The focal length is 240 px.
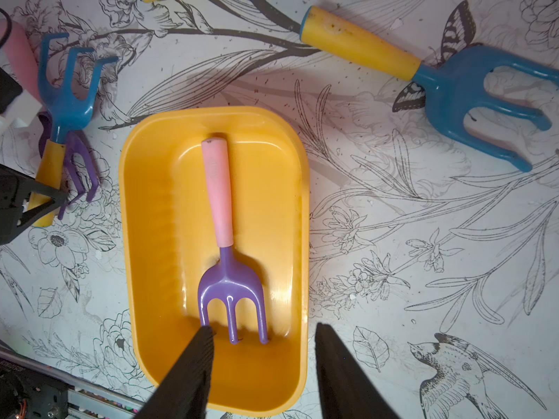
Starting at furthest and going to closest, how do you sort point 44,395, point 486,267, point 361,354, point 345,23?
point 44,395 > point 361,354 > point 486,267 > point 345,23

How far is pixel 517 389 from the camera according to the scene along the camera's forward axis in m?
0.237

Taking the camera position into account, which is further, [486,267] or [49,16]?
[49,16]

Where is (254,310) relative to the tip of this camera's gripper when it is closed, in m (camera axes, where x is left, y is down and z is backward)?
(0.023, 0.054, -0.164)

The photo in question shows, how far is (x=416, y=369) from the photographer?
249 mm

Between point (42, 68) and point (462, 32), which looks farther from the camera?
point (42, 68)

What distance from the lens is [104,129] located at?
26.5cm

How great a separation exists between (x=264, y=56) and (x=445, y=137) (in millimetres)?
180

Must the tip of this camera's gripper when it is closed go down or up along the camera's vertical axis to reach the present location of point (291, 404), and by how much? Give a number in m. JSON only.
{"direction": "down", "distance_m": 0.103}

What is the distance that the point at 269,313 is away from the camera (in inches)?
10.29

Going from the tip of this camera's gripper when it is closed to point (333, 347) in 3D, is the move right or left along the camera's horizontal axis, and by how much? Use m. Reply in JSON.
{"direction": "right", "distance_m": 0.023}

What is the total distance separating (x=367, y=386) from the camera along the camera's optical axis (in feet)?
0.219

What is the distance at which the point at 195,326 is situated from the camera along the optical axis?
0.897 feet

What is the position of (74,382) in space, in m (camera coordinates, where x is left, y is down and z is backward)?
(0.298, 0.235, -0.327)

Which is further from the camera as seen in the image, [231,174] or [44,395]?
[44,395]

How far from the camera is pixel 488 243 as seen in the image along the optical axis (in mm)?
223

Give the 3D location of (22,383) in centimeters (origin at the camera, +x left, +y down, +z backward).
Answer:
(38.1, 24.0, -32.7)

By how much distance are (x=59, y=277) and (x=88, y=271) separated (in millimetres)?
51

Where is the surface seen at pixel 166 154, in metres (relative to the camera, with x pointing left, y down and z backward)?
(0.116, -0.053, -0.234)

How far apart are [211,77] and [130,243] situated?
0.563ft

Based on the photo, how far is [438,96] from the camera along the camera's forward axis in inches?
7.96

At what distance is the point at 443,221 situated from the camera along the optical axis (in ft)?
0.741

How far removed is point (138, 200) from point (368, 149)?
21.9 centimetres

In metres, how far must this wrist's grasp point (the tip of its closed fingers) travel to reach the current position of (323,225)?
0.158

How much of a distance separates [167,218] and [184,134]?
0.086m

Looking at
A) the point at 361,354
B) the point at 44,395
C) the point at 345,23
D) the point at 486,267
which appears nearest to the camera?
the point at 345,23

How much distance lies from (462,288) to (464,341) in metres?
0.050
